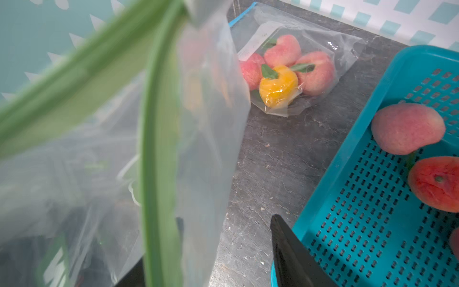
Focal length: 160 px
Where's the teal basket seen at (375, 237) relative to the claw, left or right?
Right.
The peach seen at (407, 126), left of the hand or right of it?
Right.
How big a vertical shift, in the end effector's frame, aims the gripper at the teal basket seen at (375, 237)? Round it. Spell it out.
Six inches down.
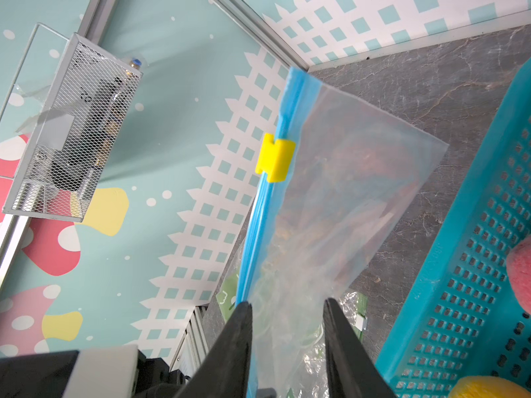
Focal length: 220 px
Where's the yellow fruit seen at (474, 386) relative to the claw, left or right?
Right.
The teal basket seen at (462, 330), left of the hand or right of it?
Right.
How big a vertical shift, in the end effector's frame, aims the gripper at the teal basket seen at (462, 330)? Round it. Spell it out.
Four inches down.
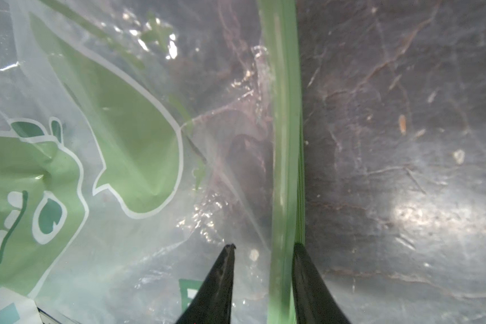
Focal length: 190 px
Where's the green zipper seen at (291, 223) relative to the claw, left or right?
Right.
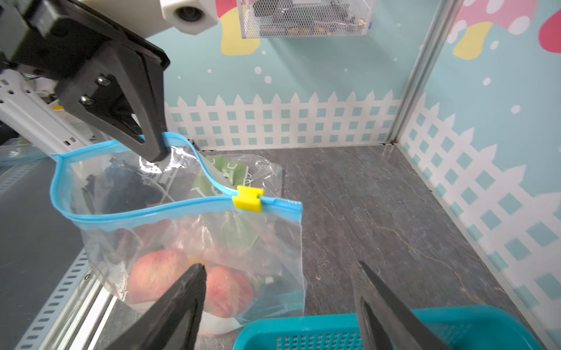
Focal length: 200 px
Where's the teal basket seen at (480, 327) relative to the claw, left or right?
Right.
